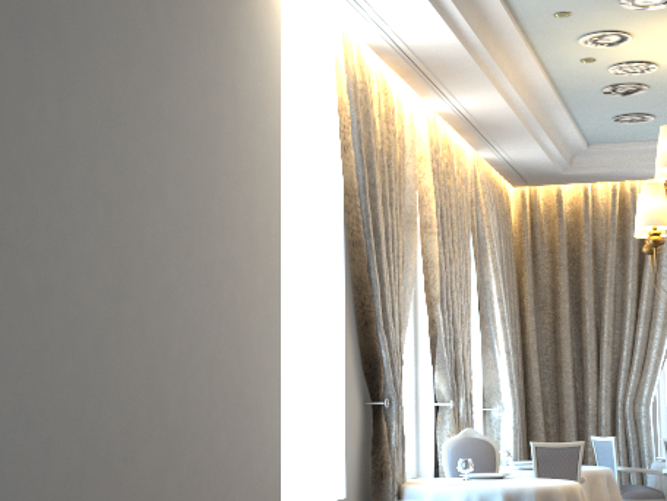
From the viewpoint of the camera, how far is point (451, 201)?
12.4 meters

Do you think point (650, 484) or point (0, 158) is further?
point (650, 484)

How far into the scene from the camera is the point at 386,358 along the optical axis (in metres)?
9.76

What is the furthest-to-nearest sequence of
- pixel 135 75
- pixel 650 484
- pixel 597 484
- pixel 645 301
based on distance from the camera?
pixel 645 301 → pixel 650 484 → pixel 597 484 → pixel 135 75

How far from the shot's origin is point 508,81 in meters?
10.9

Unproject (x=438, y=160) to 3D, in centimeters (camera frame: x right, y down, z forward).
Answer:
(98, -84, 1208)

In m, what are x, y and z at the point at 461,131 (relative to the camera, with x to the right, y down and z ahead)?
(1.24, -1.16, 12.53)

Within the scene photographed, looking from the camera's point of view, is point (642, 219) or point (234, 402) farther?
point (642, 219)

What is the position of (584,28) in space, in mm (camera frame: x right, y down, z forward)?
(1959, -1730, 10057)

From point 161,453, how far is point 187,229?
1188 mm

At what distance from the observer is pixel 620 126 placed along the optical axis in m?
13.6

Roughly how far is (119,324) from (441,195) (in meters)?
6.41

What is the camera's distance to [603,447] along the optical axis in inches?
535

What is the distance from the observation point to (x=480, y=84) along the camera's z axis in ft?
35.2

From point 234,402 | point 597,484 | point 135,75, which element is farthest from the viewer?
point 597,484

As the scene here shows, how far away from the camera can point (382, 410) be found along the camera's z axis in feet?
32.4

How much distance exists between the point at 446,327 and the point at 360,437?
2.50 m

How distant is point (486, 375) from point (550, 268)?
6.69 ft

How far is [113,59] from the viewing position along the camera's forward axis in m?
6.09

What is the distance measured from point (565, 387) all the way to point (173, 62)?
948 centimetres

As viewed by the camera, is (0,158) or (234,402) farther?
(234,402)

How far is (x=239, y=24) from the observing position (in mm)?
7684

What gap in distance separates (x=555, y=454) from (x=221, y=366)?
16.0 feet
